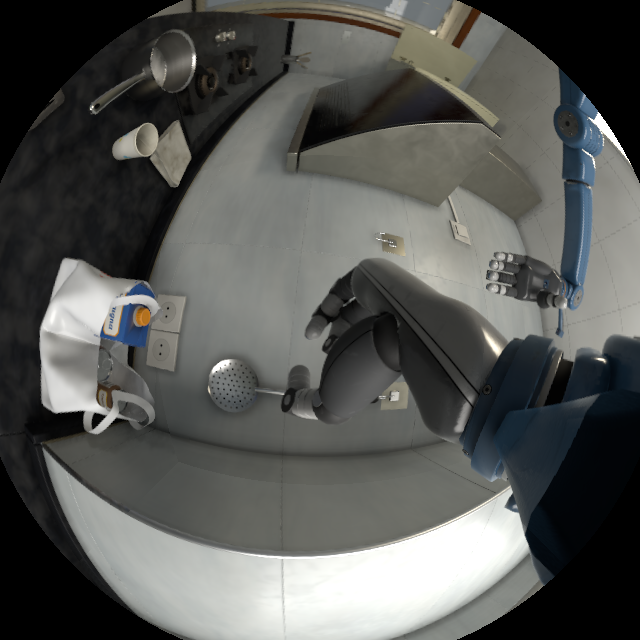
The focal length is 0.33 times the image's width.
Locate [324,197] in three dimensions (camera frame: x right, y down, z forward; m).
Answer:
(0.013, -0.346, 0.523)

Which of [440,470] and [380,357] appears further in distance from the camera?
[440,470]

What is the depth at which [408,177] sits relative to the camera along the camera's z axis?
1.657 feet

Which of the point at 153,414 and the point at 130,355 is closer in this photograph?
the point at 153,414

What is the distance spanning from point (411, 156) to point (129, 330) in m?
0.743

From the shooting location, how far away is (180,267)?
0.420 m

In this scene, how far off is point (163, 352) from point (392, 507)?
509mm

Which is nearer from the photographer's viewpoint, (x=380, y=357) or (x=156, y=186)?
(x=380, y=357)

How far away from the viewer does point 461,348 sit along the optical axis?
0.067m

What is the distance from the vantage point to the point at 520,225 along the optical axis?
711 mm

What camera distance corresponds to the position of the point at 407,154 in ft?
1.384

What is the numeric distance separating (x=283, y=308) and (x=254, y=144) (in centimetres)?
64.2

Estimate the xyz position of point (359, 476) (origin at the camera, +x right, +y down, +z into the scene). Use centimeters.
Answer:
(7.0, 27.7, 29.5)

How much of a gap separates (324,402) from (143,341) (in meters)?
0.304

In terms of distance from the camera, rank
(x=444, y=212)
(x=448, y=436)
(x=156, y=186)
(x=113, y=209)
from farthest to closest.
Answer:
(x=444, y=212) → (x=156, y=186) → (x=113, y=209) → (x=448, y=436)

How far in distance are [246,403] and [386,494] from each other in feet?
1.017

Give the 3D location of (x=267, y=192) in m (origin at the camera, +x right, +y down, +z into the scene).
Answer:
(-0.147, -0.357, 0.500)

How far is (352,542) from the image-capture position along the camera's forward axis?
13.0 cm

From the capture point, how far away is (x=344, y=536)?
0.141 m

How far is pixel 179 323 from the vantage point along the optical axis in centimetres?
38.7

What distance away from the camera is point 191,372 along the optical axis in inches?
14.91

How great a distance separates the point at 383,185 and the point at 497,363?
68.9 cm

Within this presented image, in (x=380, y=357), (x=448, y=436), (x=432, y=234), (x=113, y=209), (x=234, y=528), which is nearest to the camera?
(x=448, y=436)
